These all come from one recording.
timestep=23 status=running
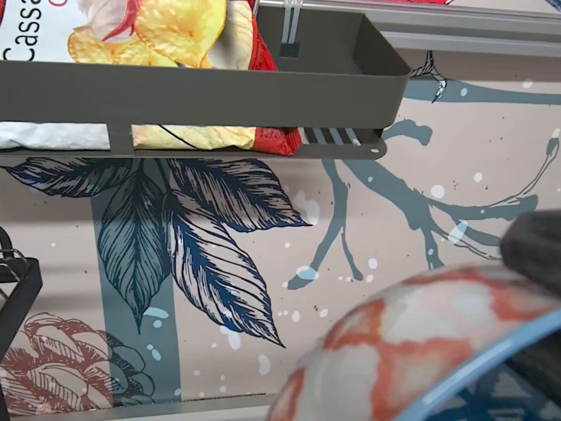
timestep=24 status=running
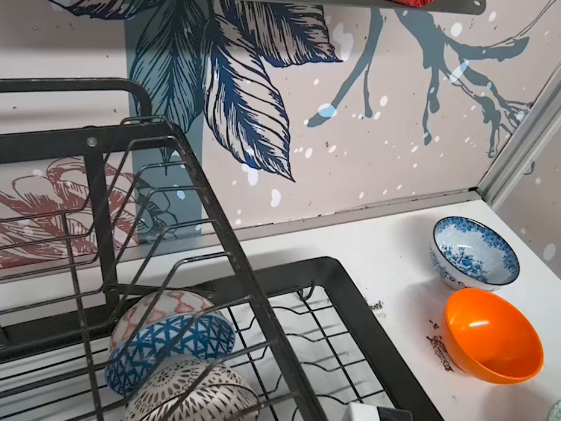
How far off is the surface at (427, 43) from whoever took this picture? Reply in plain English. In this image, the depth of the surface at (427, 43) is roughly 558 mm.
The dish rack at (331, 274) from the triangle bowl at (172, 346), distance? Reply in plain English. Taking depth into account, the dish rack at (331, 274) and the triangle bowl at (172, 346) are 231 mm apart.
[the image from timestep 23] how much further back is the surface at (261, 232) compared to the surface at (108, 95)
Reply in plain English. The camera's distance to the surface at (261, 232) is greater than its distance to the surface at (108, 95) by 237 mm.
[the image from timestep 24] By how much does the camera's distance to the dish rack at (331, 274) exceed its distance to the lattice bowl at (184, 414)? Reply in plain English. Relative to the camera, the dish rack at (331, 274) is deeper than the lattice bowl at (184, 414) by 207 mm.
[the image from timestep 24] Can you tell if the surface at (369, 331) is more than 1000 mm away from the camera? No
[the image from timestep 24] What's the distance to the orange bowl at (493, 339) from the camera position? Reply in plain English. The orange bowl at (493, 339) appears at a camera distance of 497 mm.
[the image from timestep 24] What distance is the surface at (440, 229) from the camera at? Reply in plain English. The z-distance from the camera to the surface at (440, 229) is 598 mm.
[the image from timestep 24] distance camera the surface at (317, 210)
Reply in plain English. The camera is separated from the surface at (317, 210) by 663 mm.
